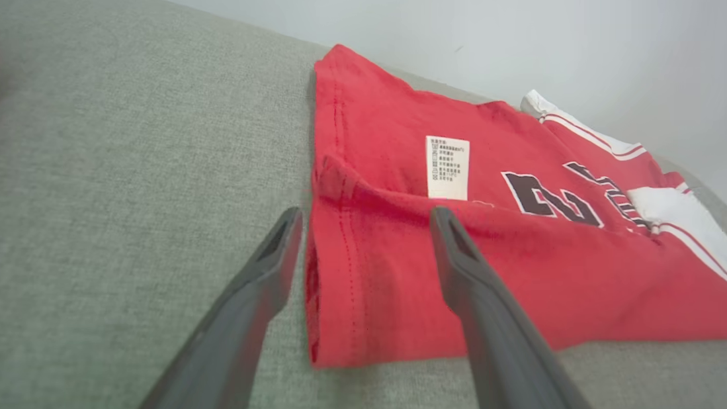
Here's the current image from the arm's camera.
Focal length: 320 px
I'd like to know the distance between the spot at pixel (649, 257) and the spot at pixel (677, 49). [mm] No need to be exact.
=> Straight line: 552 millimeters.
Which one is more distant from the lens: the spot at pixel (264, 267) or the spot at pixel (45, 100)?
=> The spot at pixel (45, 100) is the farther one.
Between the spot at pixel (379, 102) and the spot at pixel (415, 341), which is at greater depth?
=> The spot at pixel (379, 102) is the more distant one.
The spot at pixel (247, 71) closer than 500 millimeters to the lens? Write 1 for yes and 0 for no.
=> 1
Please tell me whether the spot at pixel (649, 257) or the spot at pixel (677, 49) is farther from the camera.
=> I'd go with the spot at pixel (677, 49).
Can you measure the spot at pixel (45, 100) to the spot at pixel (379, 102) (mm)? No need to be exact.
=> It's about 195 millimeters.
